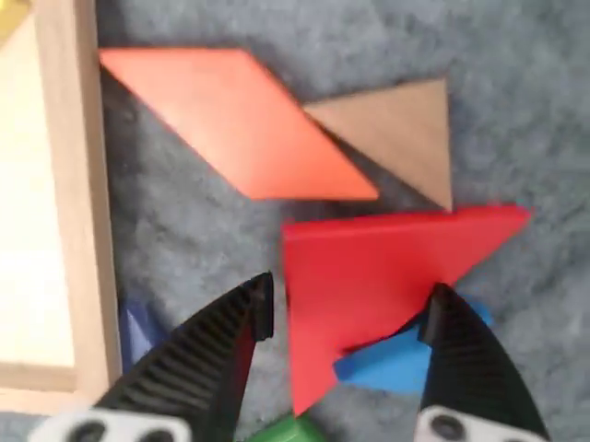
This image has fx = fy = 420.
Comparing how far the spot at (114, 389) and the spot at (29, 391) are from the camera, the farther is the spot at (29, 391).
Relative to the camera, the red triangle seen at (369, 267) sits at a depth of 12 cm.
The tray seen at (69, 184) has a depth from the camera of 10 cm.
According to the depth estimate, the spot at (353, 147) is 11 cm from the camera.
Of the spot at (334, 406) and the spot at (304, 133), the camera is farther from the spot at (334, 406).
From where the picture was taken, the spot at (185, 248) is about 12 cm away.
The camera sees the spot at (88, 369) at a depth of 12 cm.
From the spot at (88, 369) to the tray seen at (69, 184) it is 6 cm.
